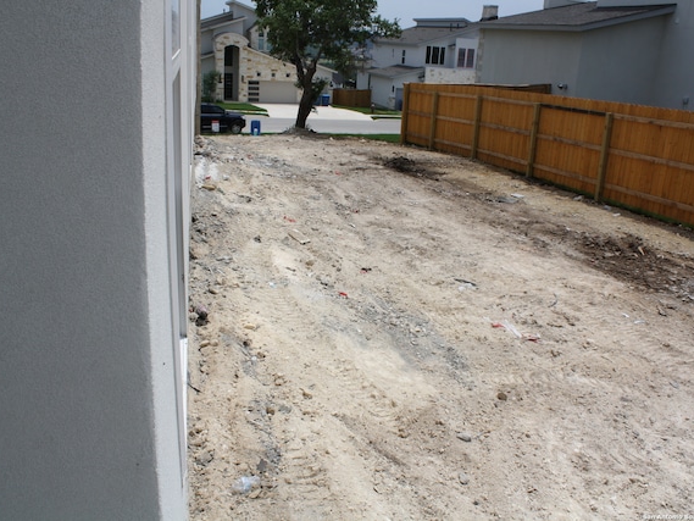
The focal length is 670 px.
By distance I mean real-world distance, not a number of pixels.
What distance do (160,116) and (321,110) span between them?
54.0m

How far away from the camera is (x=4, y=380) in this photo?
90.5 inches

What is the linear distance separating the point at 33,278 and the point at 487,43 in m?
25.9

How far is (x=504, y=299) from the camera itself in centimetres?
817

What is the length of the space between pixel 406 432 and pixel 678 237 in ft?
27.4

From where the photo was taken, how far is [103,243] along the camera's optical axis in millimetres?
2236

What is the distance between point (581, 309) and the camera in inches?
316

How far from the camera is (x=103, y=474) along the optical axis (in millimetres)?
2409

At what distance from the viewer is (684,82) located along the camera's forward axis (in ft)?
70.6

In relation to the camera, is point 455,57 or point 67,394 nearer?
point 67,394

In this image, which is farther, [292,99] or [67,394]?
[292,99]

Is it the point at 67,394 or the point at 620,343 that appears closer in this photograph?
the point at 67,394

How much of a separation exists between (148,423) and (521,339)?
5.43m

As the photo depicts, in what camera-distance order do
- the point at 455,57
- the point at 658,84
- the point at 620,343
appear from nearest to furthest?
the point at 620,343 < the point at 658,84 < the point at 455,57

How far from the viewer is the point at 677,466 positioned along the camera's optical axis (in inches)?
202

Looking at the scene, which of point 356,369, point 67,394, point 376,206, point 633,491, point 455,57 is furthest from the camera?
point 455,57

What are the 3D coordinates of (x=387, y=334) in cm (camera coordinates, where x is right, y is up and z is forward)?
(42, -77, 693)

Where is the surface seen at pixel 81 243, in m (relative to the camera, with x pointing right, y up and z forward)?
(-0.89, 0.06, 2.23)

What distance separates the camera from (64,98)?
2143 mm

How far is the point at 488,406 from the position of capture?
581 centimetres

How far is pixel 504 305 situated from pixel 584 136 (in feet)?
25.9

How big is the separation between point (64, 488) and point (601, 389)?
5.13m

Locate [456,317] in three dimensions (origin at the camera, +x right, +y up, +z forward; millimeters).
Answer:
(1250, -653, 7567)
